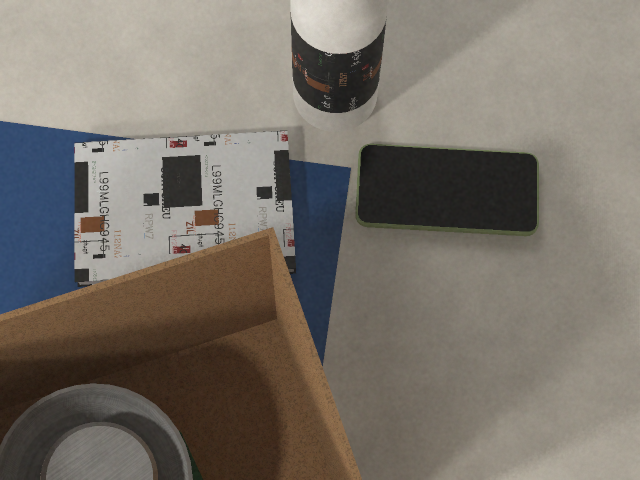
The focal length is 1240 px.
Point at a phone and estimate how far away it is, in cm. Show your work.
Location: (447, 190)
Endpoints: (357, 184), (538, 195)
Apparent size = sqrt((538 - 357)^2 + (195 - 184)^2) = 181 px
Physical size: about 15.8 cm
Distance = focal length * physical size / apparent size = 1240 * 15.8 / 181 = 108.2 cm
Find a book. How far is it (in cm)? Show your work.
Location: (176, 199)
Endpoints: (74, 214), (291, 202)
Apparent size = sqrt((291 - 74)^2 + (214 - 202)^2) = 217 px
Physical size: about 18.6 cm
Distance = focal length * physical size / apparent size = 1240 * 18.6 / 217 = 106.3 cm
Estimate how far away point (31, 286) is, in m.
1.057
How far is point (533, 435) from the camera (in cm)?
102.0
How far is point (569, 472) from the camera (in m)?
1.010
